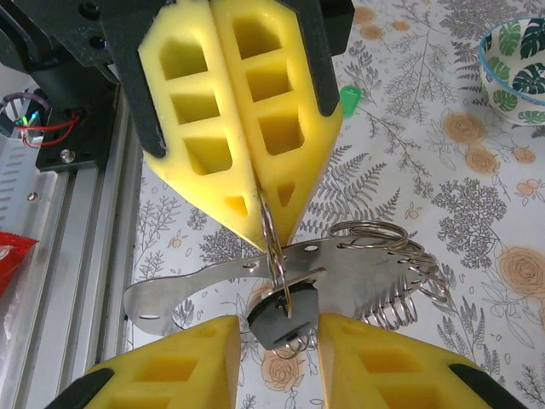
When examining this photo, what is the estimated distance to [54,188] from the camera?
1.061 feet

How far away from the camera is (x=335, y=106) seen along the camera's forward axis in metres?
0.084

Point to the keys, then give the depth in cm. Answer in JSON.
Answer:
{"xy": [279, 320], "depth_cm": 10.3}

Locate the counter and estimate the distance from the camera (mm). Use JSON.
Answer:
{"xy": [477, 213], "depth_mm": 278}

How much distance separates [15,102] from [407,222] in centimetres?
45.3

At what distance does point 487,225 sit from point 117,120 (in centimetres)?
37.7

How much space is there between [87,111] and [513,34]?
44.3cm

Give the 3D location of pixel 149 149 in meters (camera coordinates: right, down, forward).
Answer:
(-0.031, -0.013, 0.082)

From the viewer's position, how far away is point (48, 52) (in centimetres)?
28.9

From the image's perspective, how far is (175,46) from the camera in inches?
3.15

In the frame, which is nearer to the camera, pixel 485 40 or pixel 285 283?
pixel 285 283

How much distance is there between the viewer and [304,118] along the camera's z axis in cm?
8.4

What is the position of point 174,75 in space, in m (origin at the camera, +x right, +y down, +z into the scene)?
(-0.025, -0.033, 0.084)

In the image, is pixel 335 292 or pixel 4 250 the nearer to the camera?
pixel 335 292

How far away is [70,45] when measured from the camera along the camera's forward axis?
0.333 ft

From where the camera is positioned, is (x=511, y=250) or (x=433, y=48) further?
(x=433, y=48)

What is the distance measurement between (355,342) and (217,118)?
0.060 meters

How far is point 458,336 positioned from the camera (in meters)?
0.232

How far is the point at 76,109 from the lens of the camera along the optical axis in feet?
1.153
